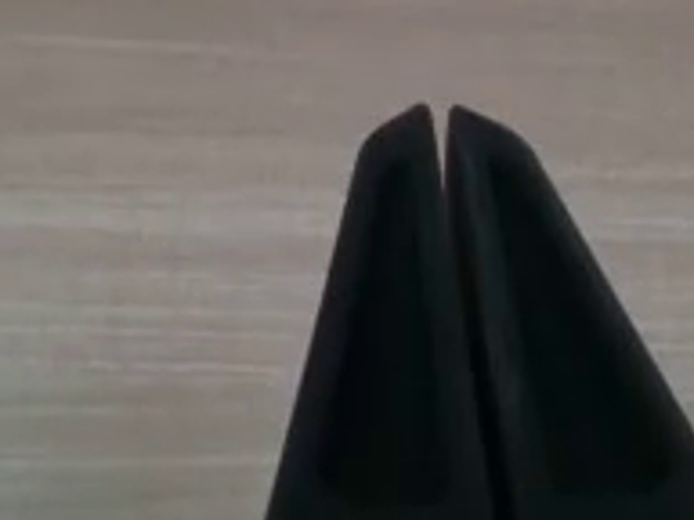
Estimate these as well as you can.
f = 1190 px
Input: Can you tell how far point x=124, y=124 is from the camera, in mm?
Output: 474 mm.
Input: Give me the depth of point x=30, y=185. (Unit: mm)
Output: 461 mm.
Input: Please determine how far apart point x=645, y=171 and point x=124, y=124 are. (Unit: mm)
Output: 207 mm.
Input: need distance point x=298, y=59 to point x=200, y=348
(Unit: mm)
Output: 134 mm.
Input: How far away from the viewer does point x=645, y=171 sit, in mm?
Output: 461 mm.
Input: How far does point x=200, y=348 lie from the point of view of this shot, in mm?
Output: 429 mm.
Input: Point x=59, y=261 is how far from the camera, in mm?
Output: 445 mm.
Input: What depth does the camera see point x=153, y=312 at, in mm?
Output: 436 mm.
